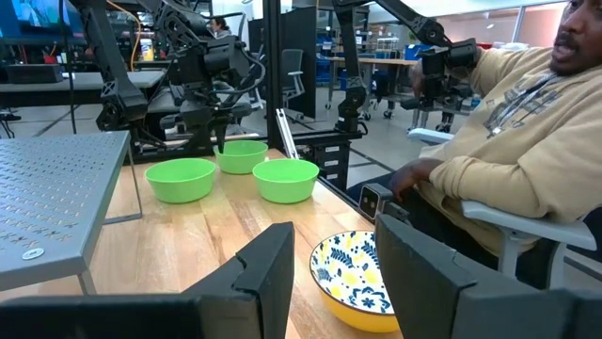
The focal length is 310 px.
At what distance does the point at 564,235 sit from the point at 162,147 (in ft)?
2.713

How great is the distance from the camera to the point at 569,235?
475 mm

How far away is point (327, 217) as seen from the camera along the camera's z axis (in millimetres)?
485

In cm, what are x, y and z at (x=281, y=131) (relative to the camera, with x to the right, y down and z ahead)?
(-5.7, -10.6, 78.7)

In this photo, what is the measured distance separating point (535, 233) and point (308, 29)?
8.496ft

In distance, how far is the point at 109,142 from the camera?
37.8 centimetres

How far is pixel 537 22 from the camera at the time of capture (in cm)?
325.0

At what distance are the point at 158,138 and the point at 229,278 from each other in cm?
78.0

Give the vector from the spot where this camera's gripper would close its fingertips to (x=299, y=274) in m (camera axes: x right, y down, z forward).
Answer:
(-0.015, 0.100, 0.247)

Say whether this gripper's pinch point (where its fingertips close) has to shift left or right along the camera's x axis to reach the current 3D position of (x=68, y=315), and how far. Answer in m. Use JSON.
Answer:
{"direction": "left", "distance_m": 0.038}

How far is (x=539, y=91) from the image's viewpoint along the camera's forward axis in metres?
0.560

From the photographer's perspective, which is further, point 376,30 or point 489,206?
point 376,30

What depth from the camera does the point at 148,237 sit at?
0.422m

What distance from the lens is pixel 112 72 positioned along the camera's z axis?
619mm

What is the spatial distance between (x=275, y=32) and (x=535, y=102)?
56.8 centimetres

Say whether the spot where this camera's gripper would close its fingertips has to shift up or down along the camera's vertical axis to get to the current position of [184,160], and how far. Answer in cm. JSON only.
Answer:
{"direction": "up", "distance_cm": 4.2}

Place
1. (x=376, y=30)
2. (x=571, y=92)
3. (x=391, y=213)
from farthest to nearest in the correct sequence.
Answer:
(x=376, y=30) > (x=571, y=92) > (x=391, y=213)

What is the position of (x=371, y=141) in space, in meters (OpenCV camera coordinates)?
(0.687, -0.314, 3.106)

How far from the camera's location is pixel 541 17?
10.588 ft

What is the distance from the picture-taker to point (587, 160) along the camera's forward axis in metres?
0.455

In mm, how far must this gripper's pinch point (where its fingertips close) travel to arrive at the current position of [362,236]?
237

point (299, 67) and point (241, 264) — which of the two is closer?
point (241, 264)

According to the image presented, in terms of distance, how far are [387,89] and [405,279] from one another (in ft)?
12.551

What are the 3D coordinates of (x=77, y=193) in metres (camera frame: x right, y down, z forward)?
(-0.183, 0.017, 0.244)

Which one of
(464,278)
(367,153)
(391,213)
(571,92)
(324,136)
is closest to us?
(464,278)

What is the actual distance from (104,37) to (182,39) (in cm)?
19.3
